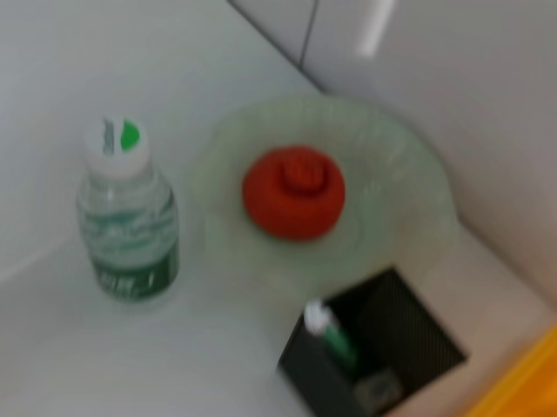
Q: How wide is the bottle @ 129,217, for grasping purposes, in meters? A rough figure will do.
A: About 0.06 meters.
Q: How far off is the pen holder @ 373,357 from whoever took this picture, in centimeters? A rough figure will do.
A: About 39 centimeters.
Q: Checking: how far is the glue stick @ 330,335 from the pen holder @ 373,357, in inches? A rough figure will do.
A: About 4 inches.
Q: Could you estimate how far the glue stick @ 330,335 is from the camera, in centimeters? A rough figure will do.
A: About 31 centimeters.
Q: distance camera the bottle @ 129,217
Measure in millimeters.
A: About 296 millimeters.
